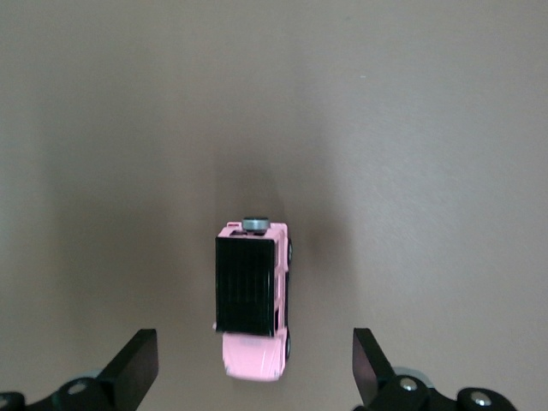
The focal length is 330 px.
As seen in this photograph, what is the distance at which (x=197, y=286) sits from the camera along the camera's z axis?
0.28 m

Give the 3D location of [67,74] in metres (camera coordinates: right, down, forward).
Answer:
(-0.181, -0.116, 0.285)

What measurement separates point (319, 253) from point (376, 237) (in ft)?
0.15

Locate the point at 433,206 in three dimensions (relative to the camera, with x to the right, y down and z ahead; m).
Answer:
(0.115, -0.002, 0.243)

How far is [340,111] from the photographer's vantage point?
24.8cm

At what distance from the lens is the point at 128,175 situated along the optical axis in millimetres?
284

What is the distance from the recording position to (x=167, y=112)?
0.27 meters

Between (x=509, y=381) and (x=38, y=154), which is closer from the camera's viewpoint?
(x=509, y=381)

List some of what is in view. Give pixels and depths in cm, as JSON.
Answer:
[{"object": "jeep", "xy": [249, 296], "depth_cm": 21.3}]

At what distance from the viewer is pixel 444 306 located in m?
0.25

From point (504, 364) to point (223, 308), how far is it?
8.36 inches

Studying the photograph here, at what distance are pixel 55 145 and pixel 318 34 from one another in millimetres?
245

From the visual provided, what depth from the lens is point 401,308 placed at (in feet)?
0.83

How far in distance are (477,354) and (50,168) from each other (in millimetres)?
386

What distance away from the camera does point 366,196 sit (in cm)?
25.0

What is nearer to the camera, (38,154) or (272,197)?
(272,197)

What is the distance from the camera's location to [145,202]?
0.929 feet

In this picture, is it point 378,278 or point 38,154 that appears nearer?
point 378,278
